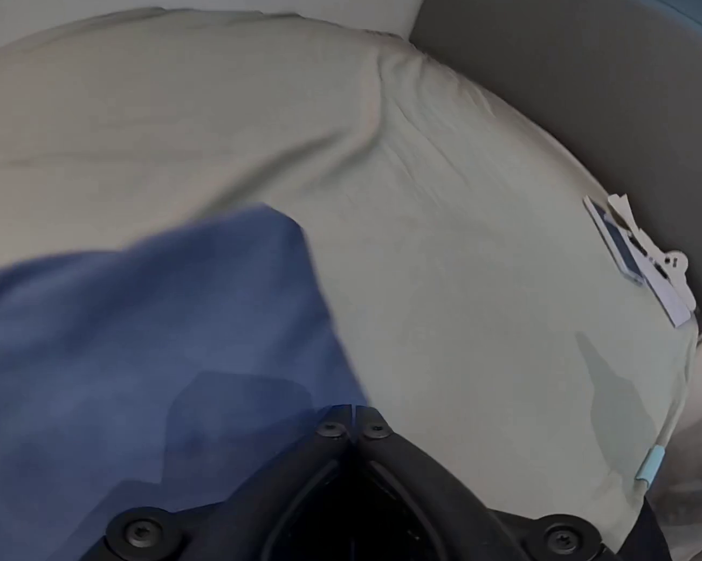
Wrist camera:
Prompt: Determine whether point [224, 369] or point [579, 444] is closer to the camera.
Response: point [224, 369]

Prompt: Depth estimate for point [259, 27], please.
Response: 58.2 cm

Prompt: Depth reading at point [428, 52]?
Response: 97.7 cm

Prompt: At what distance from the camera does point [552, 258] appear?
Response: 26.0 cm

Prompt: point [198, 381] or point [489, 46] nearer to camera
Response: point [198, 381]

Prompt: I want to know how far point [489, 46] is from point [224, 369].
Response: 110.3 cm

